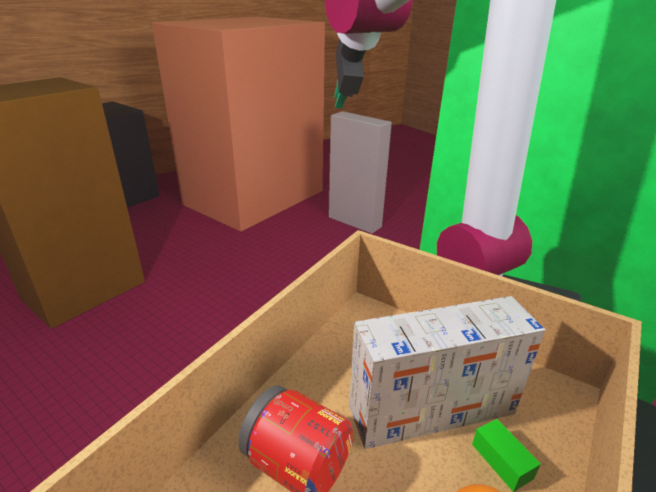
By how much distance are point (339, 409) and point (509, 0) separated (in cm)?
53.8

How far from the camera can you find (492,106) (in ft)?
1.88

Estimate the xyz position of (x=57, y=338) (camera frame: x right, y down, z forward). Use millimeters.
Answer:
(-1184, 404, 1924)

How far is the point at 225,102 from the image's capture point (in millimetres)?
2362

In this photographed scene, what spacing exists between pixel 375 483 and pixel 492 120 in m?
0.47

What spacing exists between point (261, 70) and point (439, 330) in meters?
2.31

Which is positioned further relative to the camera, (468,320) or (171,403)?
(468,320)

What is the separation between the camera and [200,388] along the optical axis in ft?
1.56

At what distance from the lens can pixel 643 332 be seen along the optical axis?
0.82m

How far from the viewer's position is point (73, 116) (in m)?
1.75

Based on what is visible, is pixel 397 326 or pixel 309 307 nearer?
pixel 397 326

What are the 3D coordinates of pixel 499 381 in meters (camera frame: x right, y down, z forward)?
(0.200, 0.158, 0.512)

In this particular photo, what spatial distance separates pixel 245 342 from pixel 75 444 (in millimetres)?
1347

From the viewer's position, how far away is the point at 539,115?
0.79 metres

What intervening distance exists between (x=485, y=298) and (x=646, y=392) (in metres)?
0.51

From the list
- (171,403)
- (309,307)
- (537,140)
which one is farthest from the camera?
(537,140)

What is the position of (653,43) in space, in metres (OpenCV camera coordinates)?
(0.483, -0.301, 0.651)

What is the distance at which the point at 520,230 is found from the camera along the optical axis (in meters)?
0.67

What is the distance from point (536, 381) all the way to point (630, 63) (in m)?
0.51

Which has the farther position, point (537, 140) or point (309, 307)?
point (537, 140)

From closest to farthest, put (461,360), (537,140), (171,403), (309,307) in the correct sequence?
(171,403) → (461,360) → (309,307) → (537,140)

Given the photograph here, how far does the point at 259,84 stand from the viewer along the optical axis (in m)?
2.48

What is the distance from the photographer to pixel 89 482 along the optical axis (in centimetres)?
38.4
